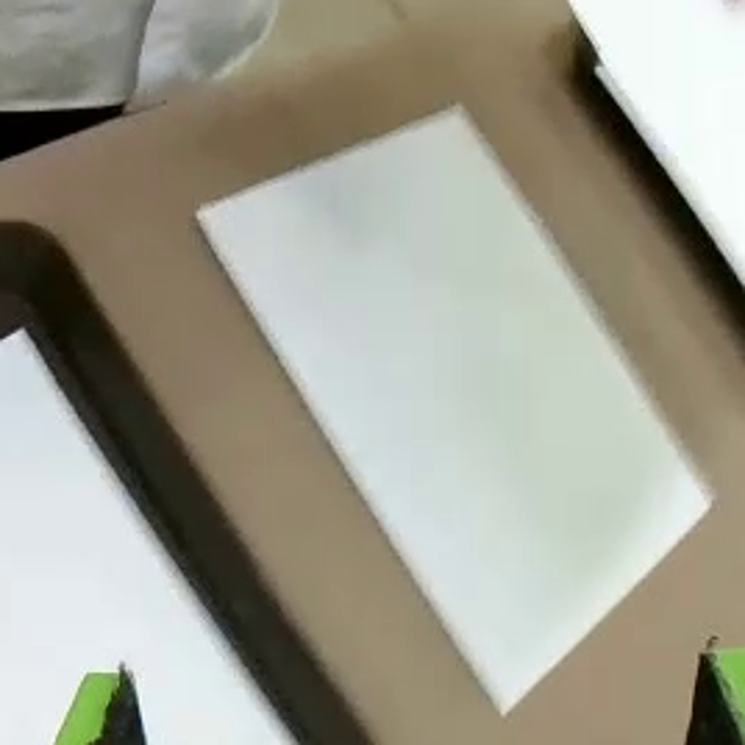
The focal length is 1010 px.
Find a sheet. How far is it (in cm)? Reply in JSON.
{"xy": [493, 426], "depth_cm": 54.3}
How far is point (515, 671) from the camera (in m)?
0.49
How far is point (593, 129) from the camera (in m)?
0.69
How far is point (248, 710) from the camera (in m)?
0.42
